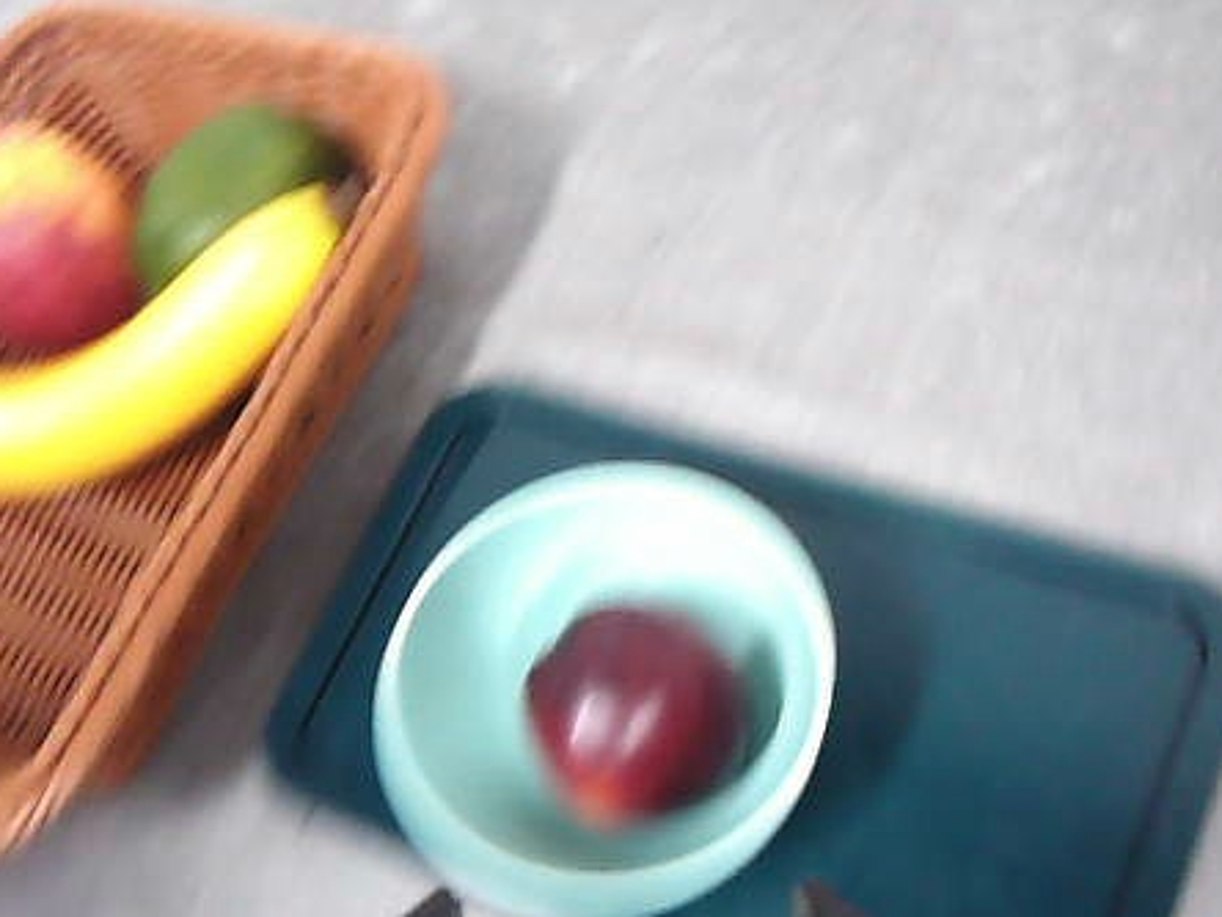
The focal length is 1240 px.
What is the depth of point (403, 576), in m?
0.41
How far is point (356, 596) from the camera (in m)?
0.41
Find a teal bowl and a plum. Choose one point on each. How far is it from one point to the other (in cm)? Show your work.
Teal bowl: at (659, 535), depth ~ 35.8 cm
Plum: at (634, 695), depth ~ 31.8 cm
Offset across the image ~ 4.5 cm
Depth offset = 35.8 - 31.8 = 4.0 cm
Straight-line distance = sqrt(offset across the image**2 + depth offset**2) = sqrt(4.5**2 + 4.0**2) = 6.0 cm
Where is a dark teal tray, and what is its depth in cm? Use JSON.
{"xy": [1036, 700], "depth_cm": 35.0}
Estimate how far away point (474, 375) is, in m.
0.43
